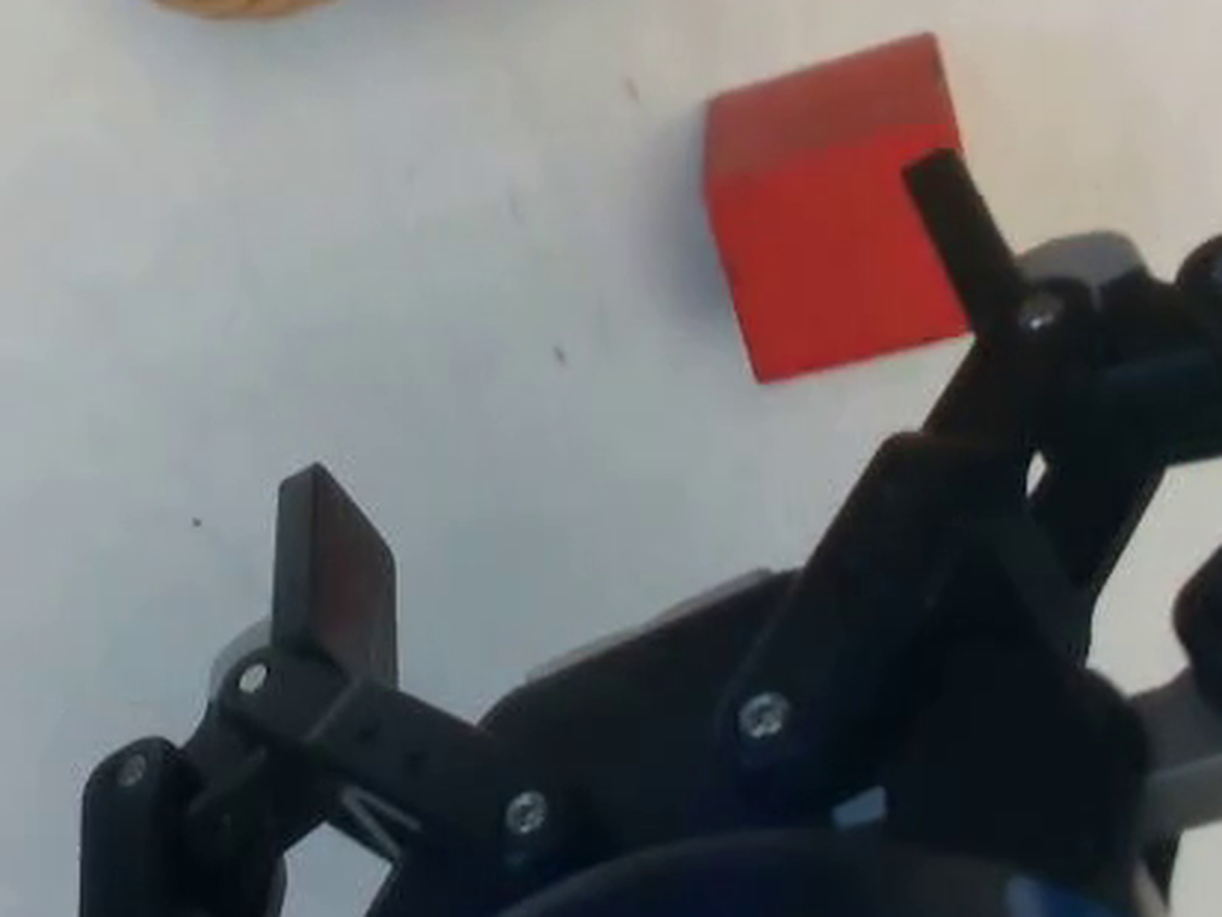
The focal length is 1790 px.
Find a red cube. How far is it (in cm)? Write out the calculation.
Pixel: (832, 270)
Edge pixels: (808, 69), (879, 354)
Span in pixels = sqrt((879 - 808)^2 + (354 - 69)^2) = 294 px
Real span ≈ 6.4 cm
Distance = focal length * real span / span in pixels = 1790 * 6.4 / 294 = 39.0 cm
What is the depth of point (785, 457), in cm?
44.8
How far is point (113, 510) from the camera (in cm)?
49.2
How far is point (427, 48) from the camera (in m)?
0.402
